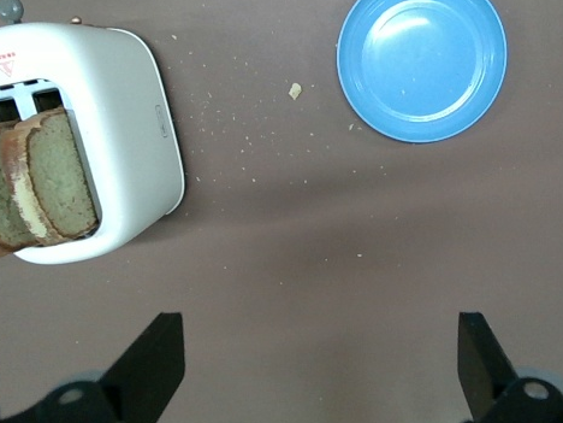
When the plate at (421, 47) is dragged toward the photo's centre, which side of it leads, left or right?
left
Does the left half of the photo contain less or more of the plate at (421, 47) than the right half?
less
